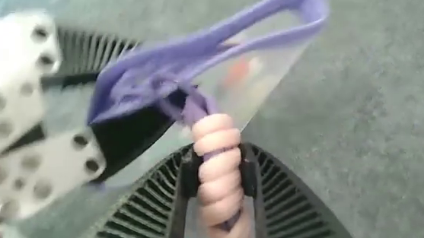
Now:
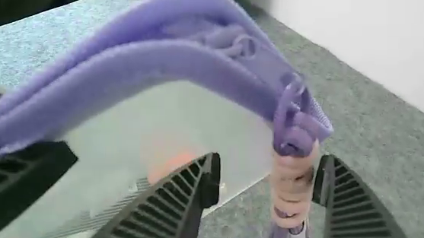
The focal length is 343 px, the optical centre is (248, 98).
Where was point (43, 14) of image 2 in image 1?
out of view
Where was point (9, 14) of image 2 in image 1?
out of view
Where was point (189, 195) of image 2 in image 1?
on the gripper
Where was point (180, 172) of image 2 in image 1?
on the gripper
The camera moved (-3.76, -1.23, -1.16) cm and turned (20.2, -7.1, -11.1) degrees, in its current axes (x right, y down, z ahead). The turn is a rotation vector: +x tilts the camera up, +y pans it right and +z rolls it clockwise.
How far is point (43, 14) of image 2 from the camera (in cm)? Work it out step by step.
In image 1: out of view, so can't triangulate
Depth: about 56.7 cm
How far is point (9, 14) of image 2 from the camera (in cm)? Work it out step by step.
In image 1: out of view, so can't triangulate
Depth: about 70.9 cm
